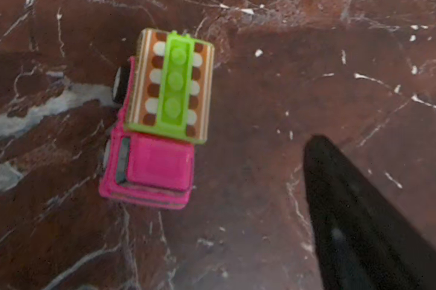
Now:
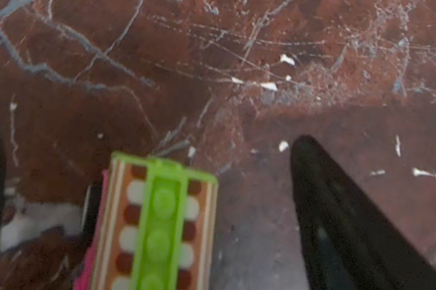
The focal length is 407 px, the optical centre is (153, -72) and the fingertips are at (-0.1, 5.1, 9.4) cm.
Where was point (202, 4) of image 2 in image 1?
out of view
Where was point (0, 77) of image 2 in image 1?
out of view
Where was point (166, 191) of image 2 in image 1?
[180, 49]
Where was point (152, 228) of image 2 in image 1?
[171, 70]
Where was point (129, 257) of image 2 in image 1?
[156, 86]
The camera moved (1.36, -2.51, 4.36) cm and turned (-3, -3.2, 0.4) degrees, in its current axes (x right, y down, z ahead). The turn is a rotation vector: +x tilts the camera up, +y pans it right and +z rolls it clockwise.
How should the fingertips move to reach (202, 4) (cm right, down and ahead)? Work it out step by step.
In image 1: out of view, so can't triangulate
Depth ≈ 14.4 cm
Right of the camera ≈ 1.8 cm
Down from the camera ≈ 2.5 cm
From the fingertips = (right, down, depth) - fingertips = (1.8, 2.5, 14.4) - (-0.1, 5.1, 9.4) = (1.9, -2.6, 5.0) cm
Between the fingers? no
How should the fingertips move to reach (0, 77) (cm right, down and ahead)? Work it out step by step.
In image 1: out of view, so can't triangulate
Depth ≈ 12.3 cm
Right of the camera ≈ -4.6 cm
Down from the camera ≈ 4.2 cm
From the fingertips = (right, down, depth) - fingertips = (-4.6, 4.2, 12.3) - (-0.1, 5.1, 9.4) = (-4.5, -0.9, 2.9) cm
Between the fingers? no
